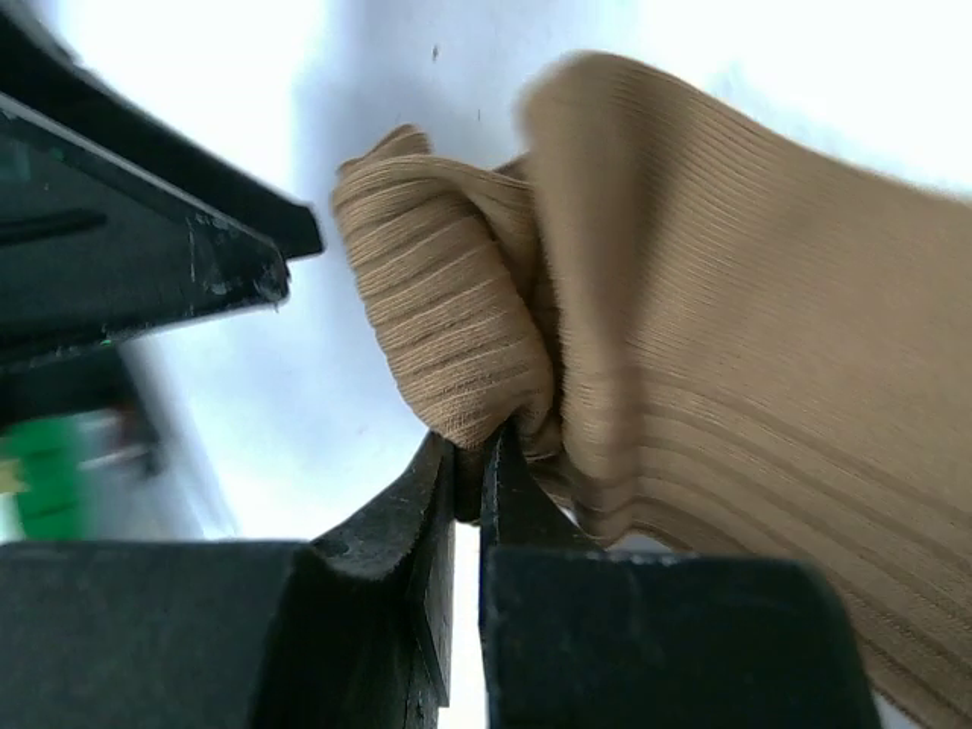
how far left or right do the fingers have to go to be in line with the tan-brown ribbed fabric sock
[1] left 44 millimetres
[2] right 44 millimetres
2
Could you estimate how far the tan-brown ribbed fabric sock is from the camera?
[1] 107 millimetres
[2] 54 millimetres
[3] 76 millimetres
1
